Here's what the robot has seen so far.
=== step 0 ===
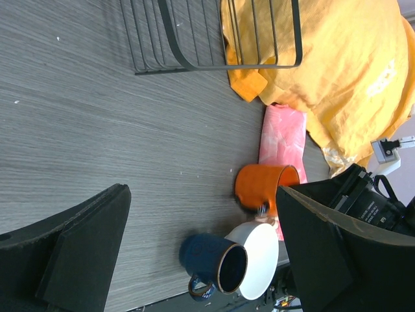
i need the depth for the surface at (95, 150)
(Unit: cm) 27.0 cm
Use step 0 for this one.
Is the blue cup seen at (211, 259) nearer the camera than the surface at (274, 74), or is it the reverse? the blue cup seen at (211, 259)
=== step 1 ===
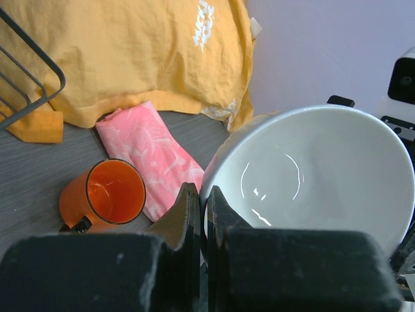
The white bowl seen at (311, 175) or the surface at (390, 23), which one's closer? the white bowl seen at (311, 175)
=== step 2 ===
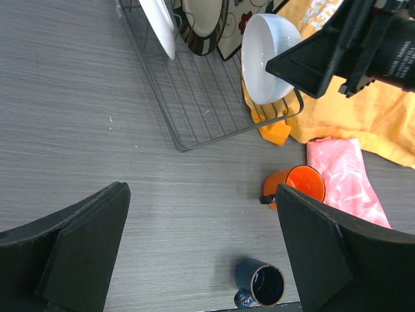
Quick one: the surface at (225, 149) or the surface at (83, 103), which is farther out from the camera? the surface at (225, 149)
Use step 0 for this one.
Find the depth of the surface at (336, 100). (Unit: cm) 58.9 cm
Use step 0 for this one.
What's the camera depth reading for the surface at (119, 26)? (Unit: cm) 28.5 cm
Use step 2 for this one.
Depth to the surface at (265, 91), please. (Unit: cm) 34.6 cm
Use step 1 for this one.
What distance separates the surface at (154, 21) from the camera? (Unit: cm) 43.1 cm
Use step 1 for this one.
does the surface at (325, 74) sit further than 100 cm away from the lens no
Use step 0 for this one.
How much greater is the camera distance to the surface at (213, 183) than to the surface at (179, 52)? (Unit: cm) 20.8 cm
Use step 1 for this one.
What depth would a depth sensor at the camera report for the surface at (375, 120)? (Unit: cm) 12.9 cm
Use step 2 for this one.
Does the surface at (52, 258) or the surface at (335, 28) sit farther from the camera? the surface at (335, 28)
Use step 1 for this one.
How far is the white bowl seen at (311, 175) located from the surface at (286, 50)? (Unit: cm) 62.4 cm
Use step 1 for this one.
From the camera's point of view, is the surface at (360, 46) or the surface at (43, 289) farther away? the surface at (360, 46)
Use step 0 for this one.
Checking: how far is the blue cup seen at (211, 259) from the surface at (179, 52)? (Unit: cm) 24.4 cm
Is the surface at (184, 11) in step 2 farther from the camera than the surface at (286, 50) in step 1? no
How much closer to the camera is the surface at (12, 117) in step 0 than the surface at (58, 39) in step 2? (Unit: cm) 23.9 cm
